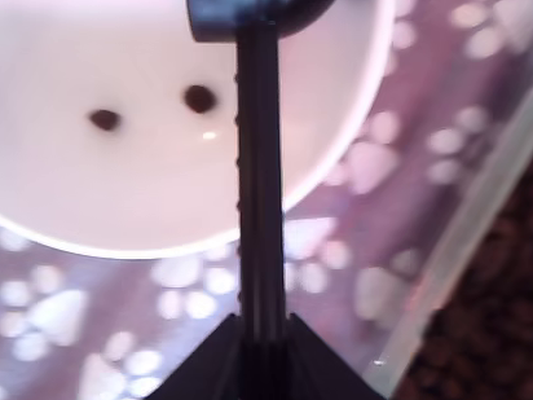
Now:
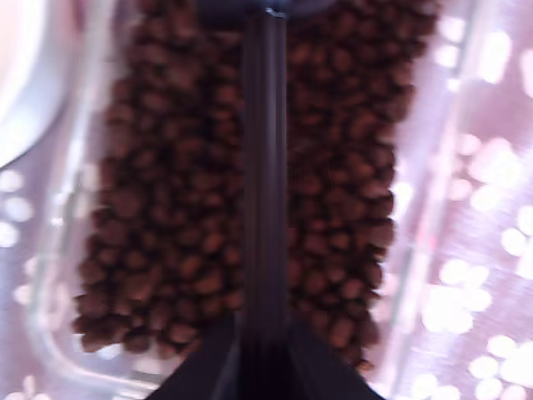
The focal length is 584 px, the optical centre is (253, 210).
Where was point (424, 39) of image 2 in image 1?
out of view
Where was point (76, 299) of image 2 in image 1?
out of view
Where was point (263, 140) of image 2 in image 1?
moved
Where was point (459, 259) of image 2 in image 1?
out of view
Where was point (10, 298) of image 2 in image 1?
hidden
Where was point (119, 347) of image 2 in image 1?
out of view
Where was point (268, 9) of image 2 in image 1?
moved
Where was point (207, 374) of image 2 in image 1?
on the gripper
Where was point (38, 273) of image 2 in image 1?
hidden
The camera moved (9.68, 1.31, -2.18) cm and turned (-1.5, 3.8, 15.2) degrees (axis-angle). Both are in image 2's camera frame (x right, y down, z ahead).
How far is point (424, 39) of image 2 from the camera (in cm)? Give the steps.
In image 1: out of view, so can't triangulate
Depth by eye ≈ 20.3 cm
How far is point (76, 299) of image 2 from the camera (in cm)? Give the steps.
In image 1: out of view, so can't triangulate
Depth by eye ≈ 20.0 cm
